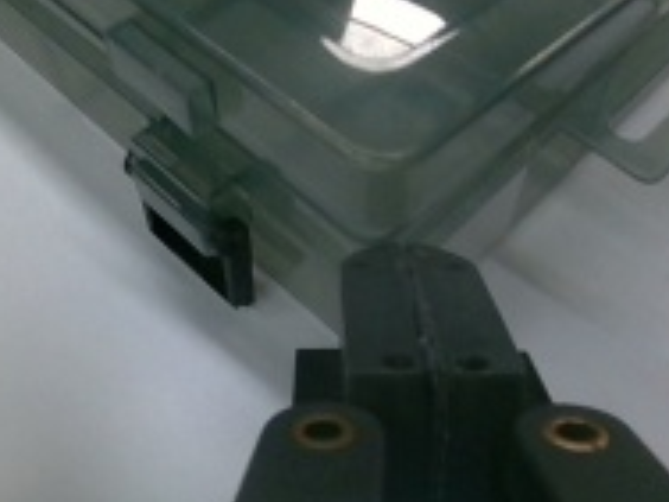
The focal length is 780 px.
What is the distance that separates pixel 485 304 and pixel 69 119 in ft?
0.41

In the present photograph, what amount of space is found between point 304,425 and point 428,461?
14 millimetres

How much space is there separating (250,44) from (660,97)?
96 mm

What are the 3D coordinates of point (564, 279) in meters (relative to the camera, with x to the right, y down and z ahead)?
(0.045, 0.006, 0.151)

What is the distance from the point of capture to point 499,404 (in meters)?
0.08

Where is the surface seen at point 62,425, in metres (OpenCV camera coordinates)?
(-0.049, 0.031, 0.139)

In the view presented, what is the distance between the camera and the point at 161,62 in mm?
96

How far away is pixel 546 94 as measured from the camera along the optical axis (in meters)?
0.10

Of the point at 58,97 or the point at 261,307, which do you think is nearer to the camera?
the point at 261,307

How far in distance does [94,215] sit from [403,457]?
10.8 centimetres

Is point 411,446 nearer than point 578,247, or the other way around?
point 411,446

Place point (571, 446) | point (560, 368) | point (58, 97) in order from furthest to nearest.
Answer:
point (58, 97)
point (560, 368)
point (571, 446)

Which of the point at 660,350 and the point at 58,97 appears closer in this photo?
the point at 660,350

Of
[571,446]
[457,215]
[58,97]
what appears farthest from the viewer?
[58,97]

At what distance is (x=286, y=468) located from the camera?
0.07 m

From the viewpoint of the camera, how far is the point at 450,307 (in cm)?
8.8

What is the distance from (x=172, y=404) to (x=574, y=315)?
77mm

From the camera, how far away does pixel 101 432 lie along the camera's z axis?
13.7 centimetres

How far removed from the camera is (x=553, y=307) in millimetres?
148

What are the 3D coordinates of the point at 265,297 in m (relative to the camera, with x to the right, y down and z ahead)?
(-0.013, 0.009, 0.151)

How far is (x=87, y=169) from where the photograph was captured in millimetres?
171

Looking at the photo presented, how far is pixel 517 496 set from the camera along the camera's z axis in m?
0.07

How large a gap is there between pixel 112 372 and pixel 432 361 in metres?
0.08
